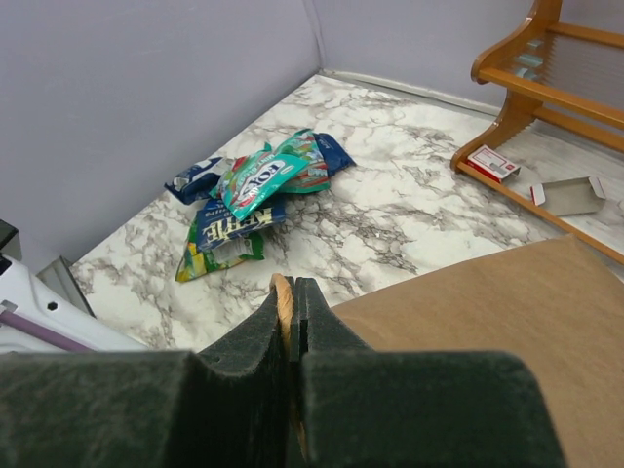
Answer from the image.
Comparing the point at (75, 291) with the point at (75, 325), the object at greater depth is the point at (75, 291).
In this photo, of the point at (55, 328) and the point at (273, 317), the one closer to the camera is the point at (273, 317).
Between the point at (248, 76) and the point at (356, 174), the greater distance from the camera belongs to the point at (248, 76).
Judging by eye, the point at (137, 246) is 72.8 cm from the camera.
The distance of the point at (356, 174) from the point at (55, 328) is about 52.6 cm.
